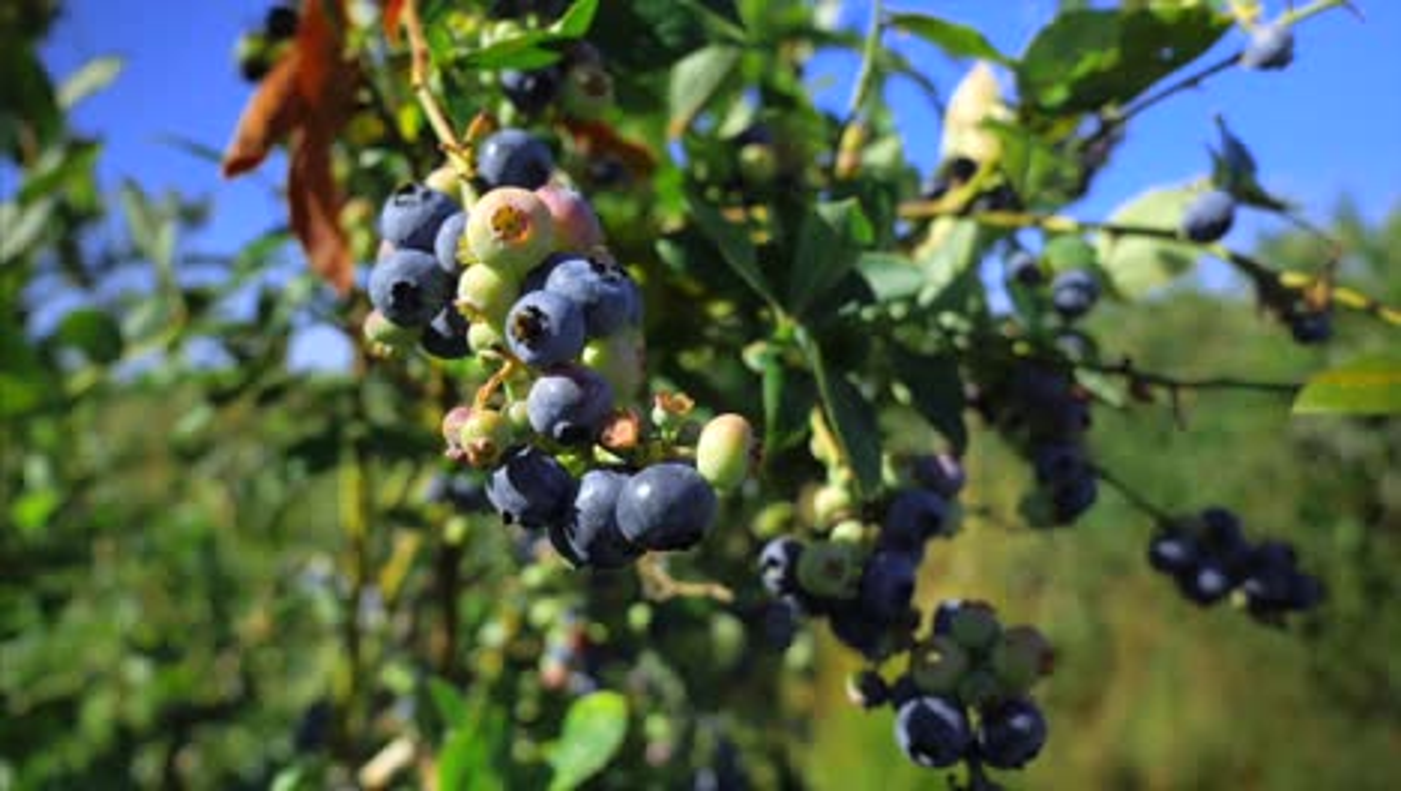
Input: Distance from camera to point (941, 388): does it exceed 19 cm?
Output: Yes.
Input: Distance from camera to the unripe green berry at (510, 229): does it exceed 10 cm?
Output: Yes.
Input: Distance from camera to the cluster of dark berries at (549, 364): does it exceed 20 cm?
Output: Yes.
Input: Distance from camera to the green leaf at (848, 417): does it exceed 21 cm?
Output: Yes.
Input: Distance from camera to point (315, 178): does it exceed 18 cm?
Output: Yes.
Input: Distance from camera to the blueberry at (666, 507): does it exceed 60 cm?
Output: No.
